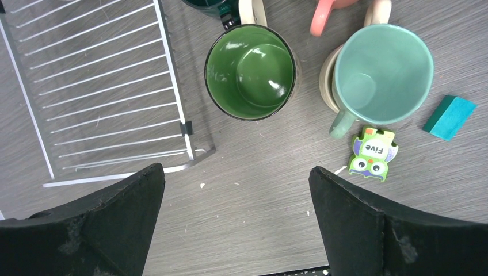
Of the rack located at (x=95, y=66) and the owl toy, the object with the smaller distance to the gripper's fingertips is the owl toy.
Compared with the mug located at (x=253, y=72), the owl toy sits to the right in the photo.
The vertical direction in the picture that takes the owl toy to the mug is up.
